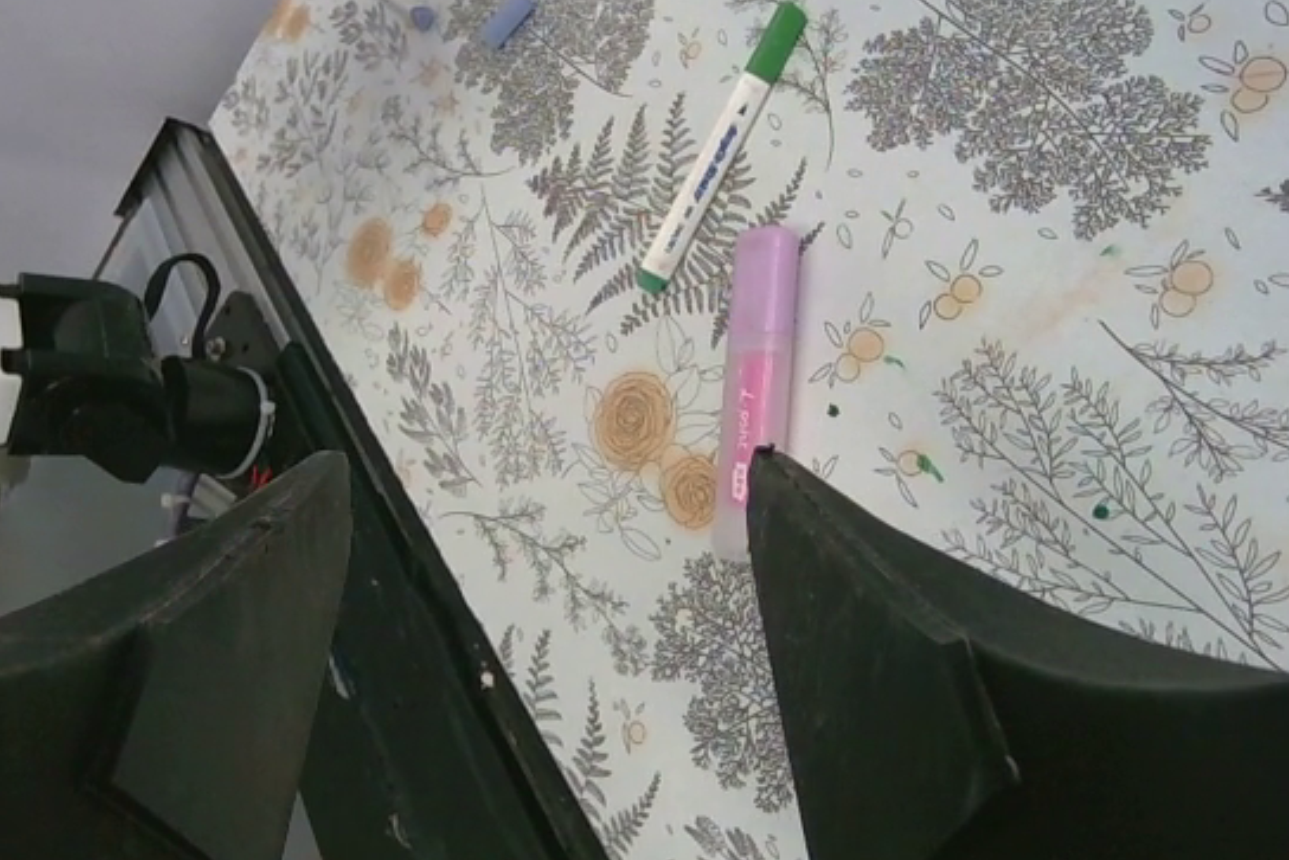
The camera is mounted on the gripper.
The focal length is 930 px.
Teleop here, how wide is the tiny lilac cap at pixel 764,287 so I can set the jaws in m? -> 0.022 metres.
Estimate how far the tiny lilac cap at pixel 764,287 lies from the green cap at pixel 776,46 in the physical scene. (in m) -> 0.101 metres.
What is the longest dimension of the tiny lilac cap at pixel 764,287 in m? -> 0.037 metres.
